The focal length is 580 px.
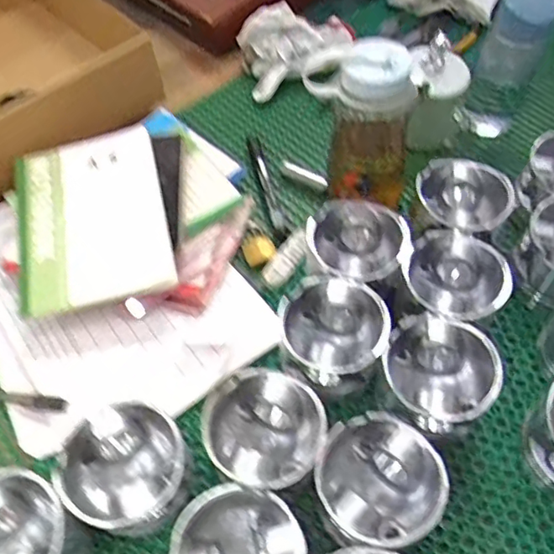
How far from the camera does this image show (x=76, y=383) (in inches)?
20.02

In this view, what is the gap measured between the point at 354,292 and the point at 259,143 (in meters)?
0.257

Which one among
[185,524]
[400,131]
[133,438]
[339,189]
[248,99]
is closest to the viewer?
[185,524]

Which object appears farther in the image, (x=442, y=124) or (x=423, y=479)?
(x=442, y=124)

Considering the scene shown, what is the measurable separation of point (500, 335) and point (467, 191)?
143mm

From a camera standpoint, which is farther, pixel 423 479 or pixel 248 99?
pixel 248 99

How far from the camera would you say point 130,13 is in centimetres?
80.5

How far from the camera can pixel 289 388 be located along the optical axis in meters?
0.439

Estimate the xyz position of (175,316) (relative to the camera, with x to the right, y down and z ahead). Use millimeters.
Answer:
(-96, 37, 541)

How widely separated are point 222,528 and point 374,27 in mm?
653

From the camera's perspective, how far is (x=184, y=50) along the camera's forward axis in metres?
0.777

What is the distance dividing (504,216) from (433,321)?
0.401 ft

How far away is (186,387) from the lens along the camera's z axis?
508 mm

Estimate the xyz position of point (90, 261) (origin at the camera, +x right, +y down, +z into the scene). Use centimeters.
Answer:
(-17.1, -1.4, 52.9)

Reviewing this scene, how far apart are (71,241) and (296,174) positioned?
24.9 cm

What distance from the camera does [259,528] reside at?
41.6 centimetres

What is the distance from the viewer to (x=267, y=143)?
66.9 cm

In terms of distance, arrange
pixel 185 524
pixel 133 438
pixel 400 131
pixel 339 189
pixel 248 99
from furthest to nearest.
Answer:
pixel 248 99, pixel 339 189, pixel 400 131, pixel 133 438, pixel 185 524

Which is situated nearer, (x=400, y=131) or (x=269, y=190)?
(x=400, y=131)

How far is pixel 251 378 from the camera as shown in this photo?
44.3 centimetres

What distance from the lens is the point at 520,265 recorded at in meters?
0.540

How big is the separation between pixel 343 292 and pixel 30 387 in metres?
0.286

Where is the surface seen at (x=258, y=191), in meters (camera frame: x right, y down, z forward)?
(-0.021, -0.094, 0.639)
